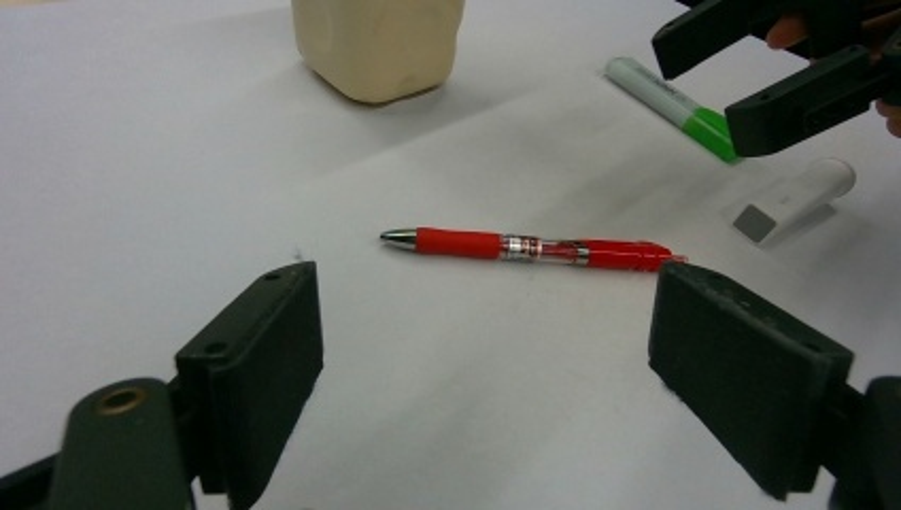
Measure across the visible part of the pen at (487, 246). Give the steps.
Actual span ≈ 15.2 cm
Edge pixels: (381, 240), (684, 258)
Span in pixels = √((684 − 381)² + (258 − 240)²) = 304 px
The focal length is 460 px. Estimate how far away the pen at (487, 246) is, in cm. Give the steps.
Depth = focal length × actual span / span in pixels = 460 × 15.2 / 304 = 23.0 cm
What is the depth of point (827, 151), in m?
0.341
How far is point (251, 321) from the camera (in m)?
0.073
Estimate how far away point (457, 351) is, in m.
0.182
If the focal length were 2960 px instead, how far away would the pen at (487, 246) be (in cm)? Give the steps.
Depth = focal length × actual span / span in pixels = 2960 × 15.2 / 304 = 148.0 cm
